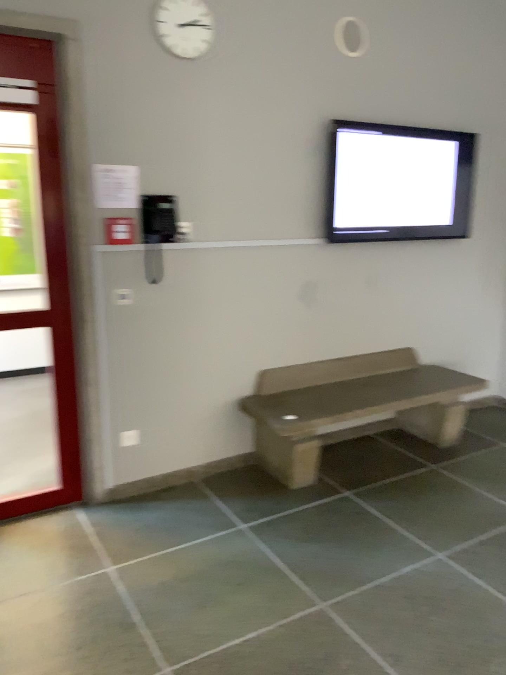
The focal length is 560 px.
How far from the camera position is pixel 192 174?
3127 mm

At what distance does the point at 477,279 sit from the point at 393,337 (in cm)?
80

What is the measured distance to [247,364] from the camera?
140 inches

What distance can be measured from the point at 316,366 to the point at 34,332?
181cm

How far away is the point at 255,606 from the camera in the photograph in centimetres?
232

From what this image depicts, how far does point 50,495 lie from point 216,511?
926 mm

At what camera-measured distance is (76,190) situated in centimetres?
282

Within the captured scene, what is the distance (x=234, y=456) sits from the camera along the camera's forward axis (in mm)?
3570

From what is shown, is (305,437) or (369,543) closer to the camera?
(369,543)

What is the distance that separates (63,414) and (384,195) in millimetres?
2422

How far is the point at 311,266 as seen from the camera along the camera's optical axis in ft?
12.0

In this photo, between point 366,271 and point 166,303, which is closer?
point 166,303

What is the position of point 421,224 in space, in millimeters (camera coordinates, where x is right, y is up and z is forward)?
(1169, 729, 3883)

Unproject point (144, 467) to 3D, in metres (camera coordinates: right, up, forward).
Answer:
(-0.63, -0.80, 3.30)

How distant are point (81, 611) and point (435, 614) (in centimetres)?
143

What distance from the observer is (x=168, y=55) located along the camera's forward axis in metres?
2.91

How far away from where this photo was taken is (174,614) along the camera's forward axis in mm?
2270

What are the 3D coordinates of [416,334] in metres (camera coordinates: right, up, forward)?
(1.24, -0.04, 4.24)

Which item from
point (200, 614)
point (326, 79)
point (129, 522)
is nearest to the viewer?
point (200, 614)

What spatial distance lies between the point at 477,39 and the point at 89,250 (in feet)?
10.2

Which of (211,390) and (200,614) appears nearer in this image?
(200,614)

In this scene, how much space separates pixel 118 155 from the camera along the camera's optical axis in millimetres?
2889

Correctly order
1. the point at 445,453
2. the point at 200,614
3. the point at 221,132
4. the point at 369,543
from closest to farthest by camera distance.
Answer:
1. the point at 200,614
2. the point at 369,543
3. the point at 221,132
4. the point at 445,453
